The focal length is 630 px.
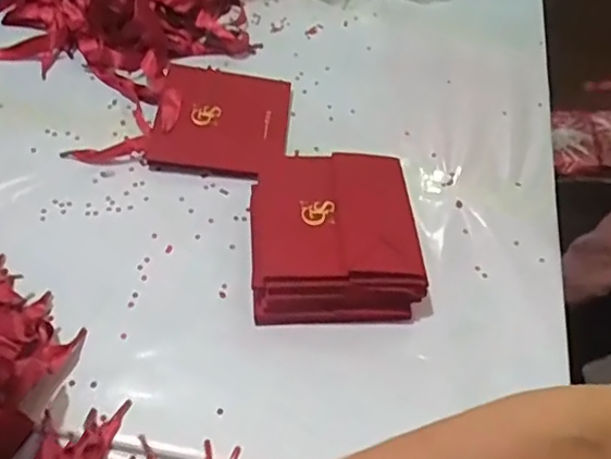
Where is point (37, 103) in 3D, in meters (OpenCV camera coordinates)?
(-0.294, -0.138, 0.689)

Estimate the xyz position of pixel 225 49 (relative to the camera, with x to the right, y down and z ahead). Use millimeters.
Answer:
(-97, -218, 760)

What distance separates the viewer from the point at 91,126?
676 mm

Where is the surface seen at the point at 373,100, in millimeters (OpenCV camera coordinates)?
(78, -147, 718)

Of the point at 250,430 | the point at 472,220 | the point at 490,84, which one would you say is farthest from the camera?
the point at 490,84

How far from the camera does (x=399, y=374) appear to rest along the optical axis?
528 mm

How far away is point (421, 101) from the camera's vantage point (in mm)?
733

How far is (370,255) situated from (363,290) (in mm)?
31

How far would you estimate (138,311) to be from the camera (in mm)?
545

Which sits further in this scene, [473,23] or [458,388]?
[473,23]

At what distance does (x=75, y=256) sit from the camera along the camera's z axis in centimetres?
58.0

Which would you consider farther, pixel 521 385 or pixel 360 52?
pixel 360 52

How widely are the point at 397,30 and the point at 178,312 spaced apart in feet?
1.569

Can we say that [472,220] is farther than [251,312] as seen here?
Yes

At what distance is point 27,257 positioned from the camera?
578mm

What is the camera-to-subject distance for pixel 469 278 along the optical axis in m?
0.596

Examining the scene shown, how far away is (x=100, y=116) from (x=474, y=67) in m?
0.452

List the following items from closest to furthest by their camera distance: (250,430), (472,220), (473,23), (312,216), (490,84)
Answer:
1. (250,430)
2. (312,216)
3. (472,220)
4. (490,84)
5. (473,23)

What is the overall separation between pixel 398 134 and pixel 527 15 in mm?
354

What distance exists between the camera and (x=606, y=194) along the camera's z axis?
1031 millimetres

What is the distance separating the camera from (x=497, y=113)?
746 millimetres

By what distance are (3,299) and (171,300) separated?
134 millimetres

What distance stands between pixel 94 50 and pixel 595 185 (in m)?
0.804
